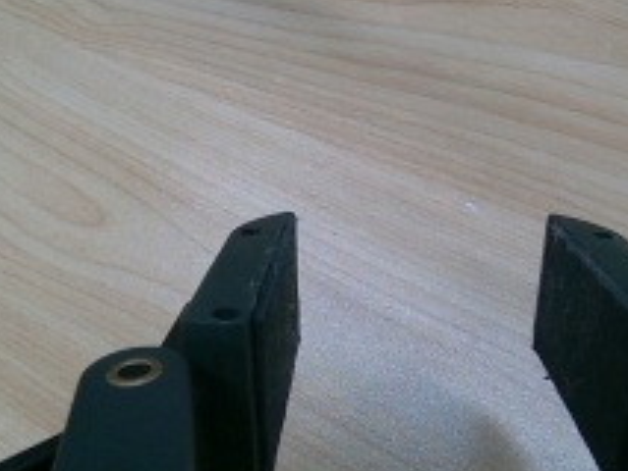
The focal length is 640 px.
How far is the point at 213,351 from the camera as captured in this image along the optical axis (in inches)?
2.94

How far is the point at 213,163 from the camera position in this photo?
16.2cm

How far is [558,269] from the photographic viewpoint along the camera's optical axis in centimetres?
9.4

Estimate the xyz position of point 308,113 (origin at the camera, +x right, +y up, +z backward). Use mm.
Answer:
(-1, 32, -171)

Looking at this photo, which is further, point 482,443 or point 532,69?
point 532,69

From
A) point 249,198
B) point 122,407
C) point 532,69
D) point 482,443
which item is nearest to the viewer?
point 122,407

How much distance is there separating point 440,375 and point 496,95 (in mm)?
85

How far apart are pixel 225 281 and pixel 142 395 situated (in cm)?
2.1

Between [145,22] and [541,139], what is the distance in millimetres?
124

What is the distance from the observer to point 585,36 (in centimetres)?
18.5

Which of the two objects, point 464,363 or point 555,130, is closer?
point 464,363

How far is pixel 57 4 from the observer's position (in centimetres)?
21.0

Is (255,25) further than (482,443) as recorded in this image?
Yes

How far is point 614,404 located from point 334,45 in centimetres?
13.9

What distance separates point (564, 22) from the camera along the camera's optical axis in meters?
0.190

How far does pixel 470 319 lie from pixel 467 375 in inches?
0.50

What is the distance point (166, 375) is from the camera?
0.232 ft

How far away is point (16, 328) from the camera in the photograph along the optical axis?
13.6cm

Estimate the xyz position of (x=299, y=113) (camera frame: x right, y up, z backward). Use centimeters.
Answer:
(-0.4, 3.2, -17.2)

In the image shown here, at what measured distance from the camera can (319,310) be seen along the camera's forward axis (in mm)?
134

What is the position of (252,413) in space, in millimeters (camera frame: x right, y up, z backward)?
(-7, -21, -76)

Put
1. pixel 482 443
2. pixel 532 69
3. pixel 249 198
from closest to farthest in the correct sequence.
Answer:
pixel 482 443 → pixel 249 198 → pixel 532 69

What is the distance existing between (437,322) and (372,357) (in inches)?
0.62
